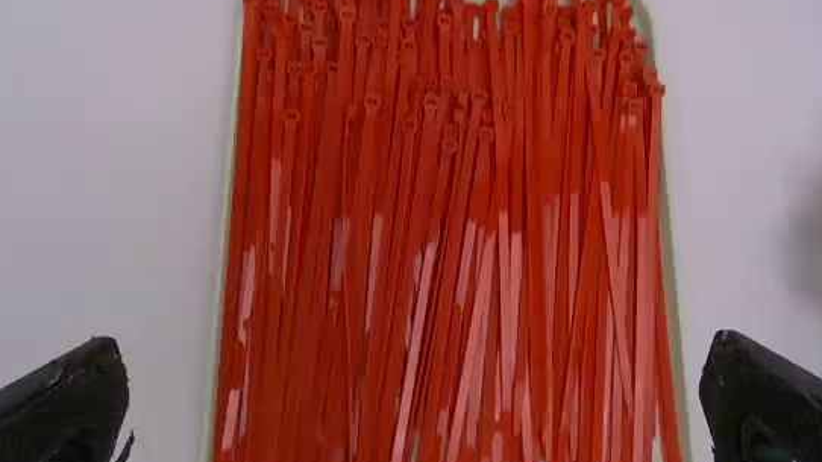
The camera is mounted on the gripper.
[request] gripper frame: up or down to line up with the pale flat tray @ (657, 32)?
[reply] Down.
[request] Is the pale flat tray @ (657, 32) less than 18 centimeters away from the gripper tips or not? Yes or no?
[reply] No.
